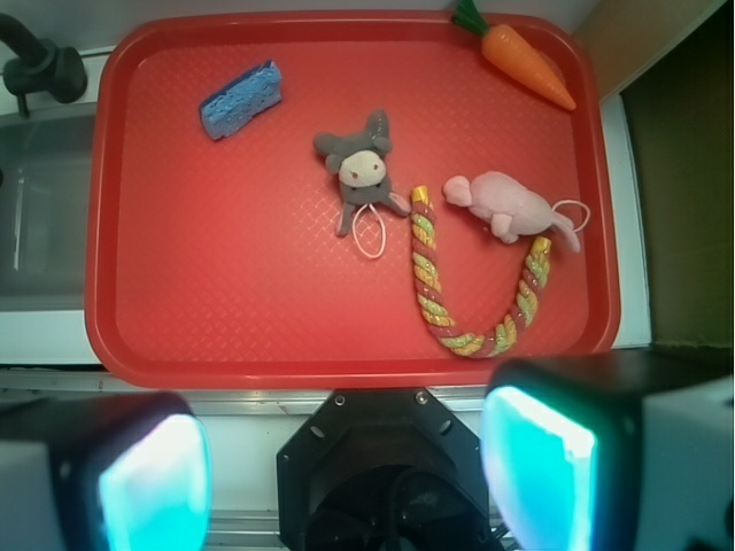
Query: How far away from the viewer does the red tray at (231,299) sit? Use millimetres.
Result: 286mm
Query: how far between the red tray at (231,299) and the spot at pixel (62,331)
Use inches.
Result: 5.6in
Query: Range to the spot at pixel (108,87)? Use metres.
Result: 0.287m
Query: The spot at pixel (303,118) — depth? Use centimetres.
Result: 30.0cm
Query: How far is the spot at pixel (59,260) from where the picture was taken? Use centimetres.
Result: 29.5cm
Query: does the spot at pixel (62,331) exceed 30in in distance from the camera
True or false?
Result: false
